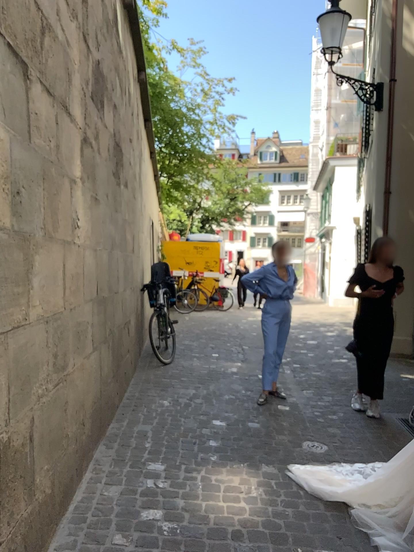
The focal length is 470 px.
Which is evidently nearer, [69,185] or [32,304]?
[32,304]

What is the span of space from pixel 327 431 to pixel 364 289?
1.30m

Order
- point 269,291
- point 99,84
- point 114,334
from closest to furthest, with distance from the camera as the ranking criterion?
point 99,84 < point 114,334 < point 269,291

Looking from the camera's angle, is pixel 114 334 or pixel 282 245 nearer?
pixel 114 334

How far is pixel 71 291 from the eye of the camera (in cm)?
250

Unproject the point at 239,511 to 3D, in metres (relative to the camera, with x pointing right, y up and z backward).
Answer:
(0.17, -1.25, -2.45)

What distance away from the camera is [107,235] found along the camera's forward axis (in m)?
3.63

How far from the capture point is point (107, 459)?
9.72ft

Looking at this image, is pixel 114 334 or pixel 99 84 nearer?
pixel 99 84

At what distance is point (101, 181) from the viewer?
3.46m

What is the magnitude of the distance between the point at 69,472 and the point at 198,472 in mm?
815

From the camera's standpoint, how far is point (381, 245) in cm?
416

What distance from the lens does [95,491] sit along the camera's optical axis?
2.56 meters

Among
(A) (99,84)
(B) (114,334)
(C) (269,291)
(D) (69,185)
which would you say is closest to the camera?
(D) (69,185)

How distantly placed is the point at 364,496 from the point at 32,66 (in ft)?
8.41

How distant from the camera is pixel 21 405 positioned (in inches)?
68.6

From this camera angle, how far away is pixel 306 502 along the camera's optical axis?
8.49 feet

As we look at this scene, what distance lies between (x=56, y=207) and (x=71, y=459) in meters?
1.33

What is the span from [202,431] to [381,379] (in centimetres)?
177

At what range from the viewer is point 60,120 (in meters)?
2.31

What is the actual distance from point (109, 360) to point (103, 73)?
2230mm

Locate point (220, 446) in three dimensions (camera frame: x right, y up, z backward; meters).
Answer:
(0.09, -1.21, -3.29)

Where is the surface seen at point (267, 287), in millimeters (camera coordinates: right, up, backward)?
(581, -121, -4551)
